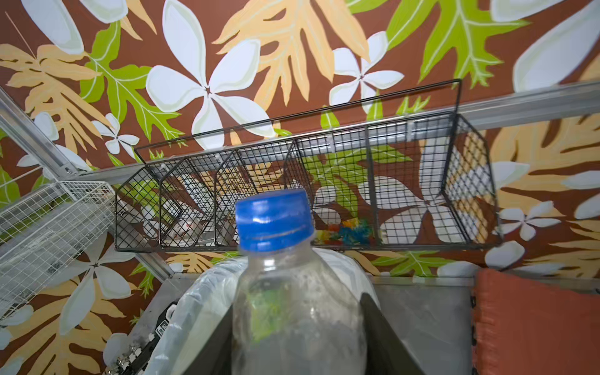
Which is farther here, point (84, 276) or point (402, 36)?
point (84, 276)

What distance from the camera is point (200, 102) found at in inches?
14.39

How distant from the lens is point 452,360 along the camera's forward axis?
1.286 feet

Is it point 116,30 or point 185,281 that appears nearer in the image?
point 116,30

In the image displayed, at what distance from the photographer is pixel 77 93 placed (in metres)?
0.400

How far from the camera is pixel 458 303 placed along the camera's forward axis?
45.8 centimetres

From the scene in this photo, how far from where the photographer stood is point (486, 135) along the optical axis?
1.046ft

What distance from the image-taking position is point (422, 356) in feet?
1.339

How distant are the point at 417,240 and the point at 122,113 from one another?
2.155 feet

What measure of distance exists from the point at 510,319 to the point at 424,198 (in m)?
0.239

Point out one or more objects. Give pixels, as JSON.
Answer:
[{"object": "clear bottle", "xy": [292, 308]}]

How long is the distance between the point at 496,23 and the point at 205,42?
0.373 m

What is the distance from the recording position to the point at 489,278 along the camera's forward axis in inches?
16.73

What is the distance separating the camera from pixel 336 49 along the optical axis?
0.287 m

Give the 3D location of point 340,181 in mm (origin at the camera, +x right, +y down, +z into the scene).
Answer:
(83, -10, 418)

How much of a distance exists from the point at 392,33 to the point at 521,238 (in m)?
0.453

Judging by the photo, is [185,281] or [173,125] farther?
[185,281]

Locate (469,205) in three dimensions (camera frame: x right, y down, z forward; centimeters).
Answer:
(32.1, 3.3, 39.6)
